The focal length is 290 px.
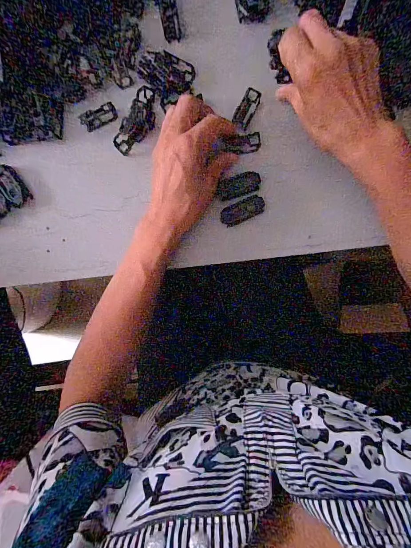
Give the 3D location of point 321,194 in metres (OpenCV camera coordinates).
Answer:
(0.129, -0.089, 0.317)

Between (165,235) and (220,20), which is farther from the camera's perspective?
(220,20)

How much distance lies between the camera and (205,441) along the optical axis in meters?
0.234

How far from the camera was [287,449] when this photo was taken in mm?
227

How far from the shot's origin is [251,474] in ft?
0.710

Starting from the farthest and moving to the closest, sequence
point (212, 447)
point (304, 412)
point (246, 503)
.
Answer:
point (304, 412), point (212, 447), point (246, 503)

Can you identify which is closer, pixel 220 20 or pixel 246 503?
pixel 246 503

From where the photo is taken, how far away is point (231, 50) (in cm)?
31.7

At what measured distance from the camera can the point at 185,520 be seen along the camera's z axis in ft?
0.577

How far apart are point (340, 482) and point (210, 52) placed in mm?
419

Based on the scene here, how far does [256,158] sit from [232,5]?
0.540 ft

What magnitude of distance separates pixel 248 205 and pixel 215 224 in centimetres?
4.3

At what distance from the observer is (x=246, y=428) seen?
0.246 metres

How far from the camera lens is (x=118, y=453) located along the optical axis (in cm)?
25.3

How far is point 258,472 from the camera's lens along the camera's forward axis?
8.58 inches

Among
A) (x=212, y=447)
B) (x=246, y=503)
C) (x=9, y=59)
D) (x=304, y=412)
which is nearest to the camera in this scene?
(x=246, y=503)

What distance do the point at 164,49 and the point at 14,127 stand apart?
0.611ft

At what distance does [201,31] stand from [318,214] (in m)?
0.241

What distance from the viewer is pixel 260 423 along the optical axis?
0.246 m

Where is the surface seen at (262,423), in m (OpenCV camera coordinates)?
(0.049, 0.128, 0.244)

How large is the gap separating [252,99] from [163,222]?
16.8cm

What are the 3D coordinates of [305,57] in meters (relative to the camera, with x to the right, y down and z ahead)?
(0.084, -0.183, 0.240)

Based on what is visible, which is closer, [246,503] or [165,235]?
[246,503]
